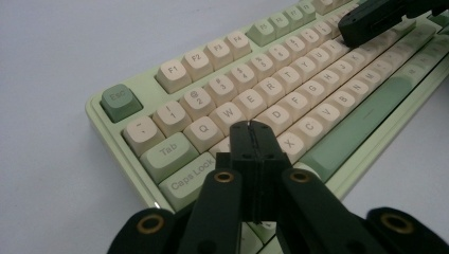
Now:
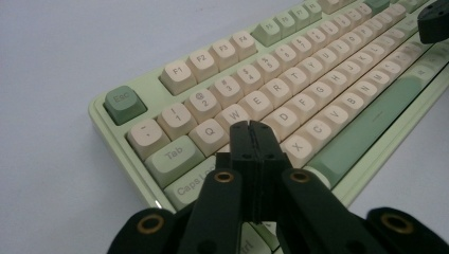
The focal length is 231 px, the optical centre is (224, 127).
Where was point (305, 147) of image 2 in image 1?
[297, 144]
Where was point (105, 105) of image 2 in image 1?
[101, 103]
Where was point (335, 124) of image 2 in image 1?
[327, 121]
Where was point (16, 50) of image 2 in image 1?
[14, 50]
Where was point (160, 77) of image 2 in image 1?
[156, 76]
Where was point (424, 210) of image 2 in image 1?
[414, 205]
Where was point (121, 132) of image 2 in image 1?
[117, 130]
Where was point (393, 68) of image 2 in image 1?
[384, 67]
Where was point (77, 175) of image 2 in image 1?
[74, 172]
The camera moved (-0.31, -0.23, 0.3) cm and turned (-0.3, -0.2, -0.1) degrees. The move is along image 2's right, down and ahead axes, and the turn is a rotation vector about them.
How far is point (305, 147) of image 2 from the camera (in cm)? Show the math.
Match in image 1: (297, 144)
Lens distortion: small
With the camera's turn undone = (297, 144) rotated by (0.3, 0.2, 0.1) degrees = (298, 143)
Shift in x = 298 - 305 = -7 px, too small to triangulate
Depth ≈ 13.0 cm
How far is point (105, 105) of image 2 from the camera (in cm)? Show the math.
Match in image 1: (101, 103)
Lens distortion: small
With the camera's turn undone = (101, 103) rotated by (0.3, 0.2, 0.1) degrees = (102, 102)
Shift in x = 102 - 105 = -3 px, too small to triangulate
Depth ≈ 13.9 cm
